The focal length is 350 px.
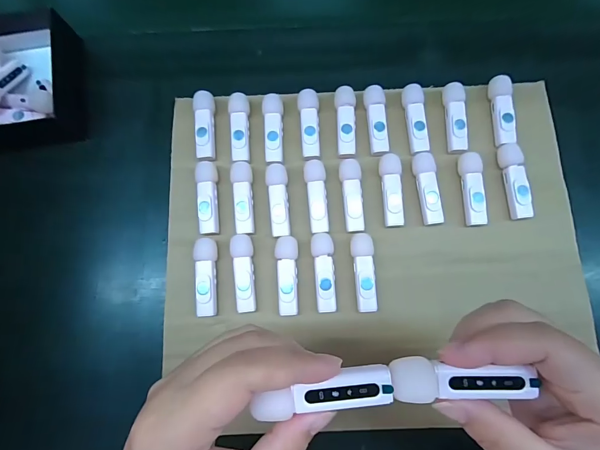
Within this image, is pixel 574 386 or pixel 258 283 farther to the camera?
pixel 258 283

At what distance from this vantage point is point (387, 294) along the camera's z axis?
11.71 inches

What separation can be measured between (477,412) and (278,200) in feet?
0.671

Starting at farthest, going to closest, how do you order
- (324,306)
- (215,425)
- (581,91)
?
1. (581,91)
2. (324,306)
3. (215,425)

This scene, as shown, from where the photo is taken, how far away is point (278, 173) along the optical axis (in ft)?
1.011

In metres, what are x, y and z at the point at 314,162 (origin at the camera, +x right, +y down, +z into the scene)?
(0.013, -0.055, 0.309)

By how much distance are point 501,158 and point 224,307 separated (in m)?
0.275

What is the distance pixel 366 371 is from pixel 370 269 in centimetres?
13.7

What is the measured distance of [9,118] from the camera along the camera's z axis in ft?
1.062

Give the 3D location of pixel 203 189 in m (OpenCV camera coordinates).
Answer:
(-0.084, -0.031, 0.304)

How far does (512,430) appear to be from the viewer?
0.500ft

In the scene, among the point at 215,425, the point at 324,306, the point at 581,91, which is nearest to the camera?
the point at 215,425

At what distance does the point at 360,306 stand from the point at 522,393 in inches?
5.52

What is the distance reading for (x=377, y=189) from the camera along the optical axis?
0.311 meters

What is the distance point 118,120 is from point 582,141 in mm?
438

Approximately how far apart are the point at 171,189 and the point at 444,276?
0.253m

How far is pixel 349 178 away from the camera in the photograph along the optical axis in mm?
305

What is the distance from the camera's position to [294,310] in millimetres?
285

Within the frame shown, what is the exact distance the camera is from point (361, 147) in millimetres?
317

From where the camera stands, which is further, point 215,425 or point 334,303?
point 334,303

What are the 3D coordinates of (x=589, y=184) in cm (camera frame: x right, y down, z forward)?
(26.2, -3.7, 31.4)

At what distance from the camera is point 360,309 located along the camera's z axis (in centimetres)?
28.5

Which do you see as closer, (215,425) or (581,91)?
(215,425)
